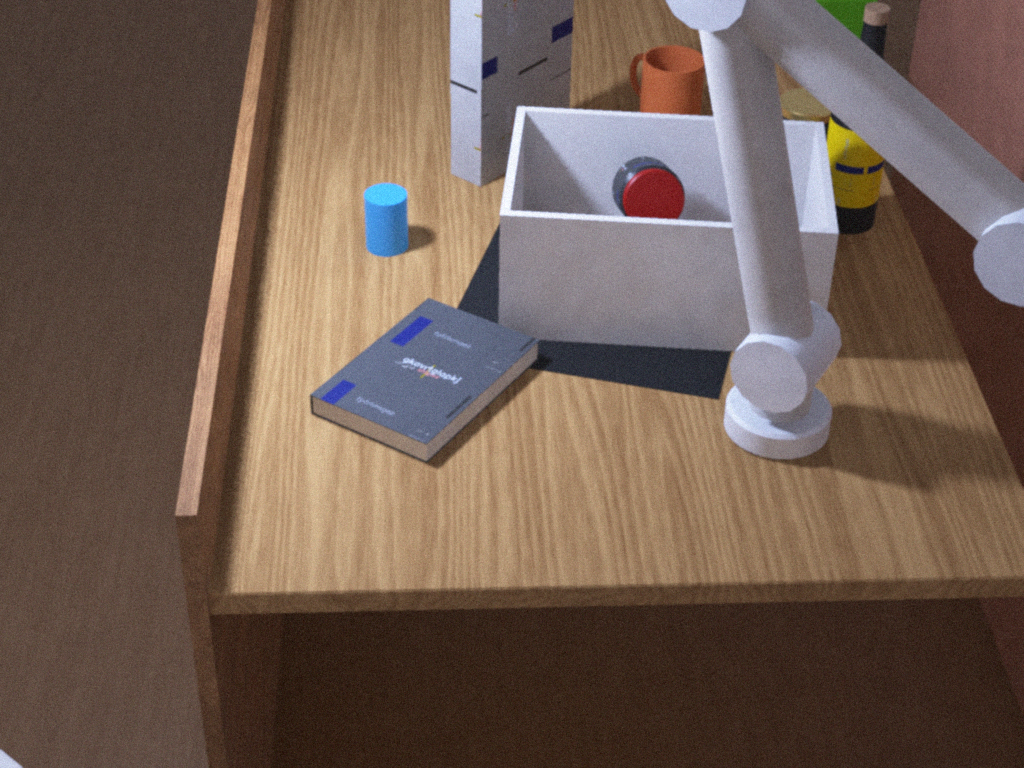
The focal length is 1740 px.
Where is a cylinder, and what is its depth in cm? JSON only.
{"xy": [386, 219], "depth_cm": 217.0}
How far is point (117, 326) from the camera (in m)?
3.157
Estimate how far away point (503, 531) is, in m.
1.792
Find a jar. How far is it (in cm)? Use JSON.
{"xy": [648, 190], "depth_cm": 207.4}
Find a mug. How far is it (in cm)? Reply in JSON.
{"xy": [669, 80], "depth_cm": 241.1}
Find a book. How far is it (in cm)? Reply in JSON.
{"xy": [425, 379], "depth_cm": 195.2}
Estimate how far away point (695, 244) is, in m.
1.967
